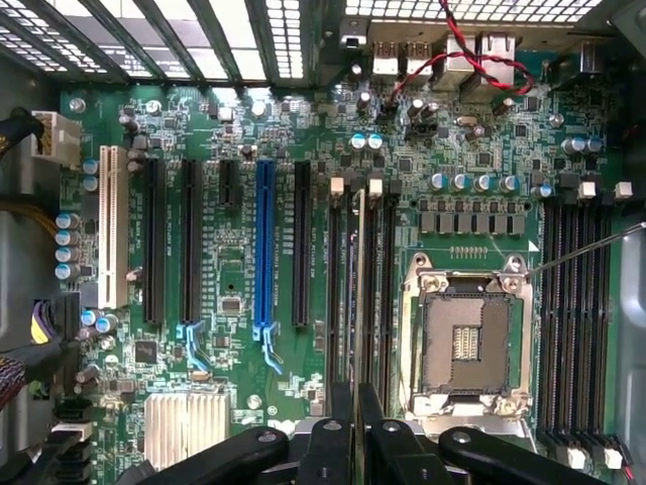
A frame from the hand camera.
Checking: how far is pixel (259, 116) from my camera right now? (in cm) ~22.3cm.
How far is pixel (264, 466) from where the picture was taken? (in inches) ~3.4in.
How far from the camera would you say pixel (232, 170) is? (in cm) ~21.5cm.
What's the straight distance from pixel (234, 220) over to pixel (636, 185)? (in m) ~0.227m.
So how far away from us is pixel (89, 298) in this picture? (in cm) ~21.9cm.
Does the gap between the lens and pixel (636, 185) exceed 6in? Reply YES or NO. YES.
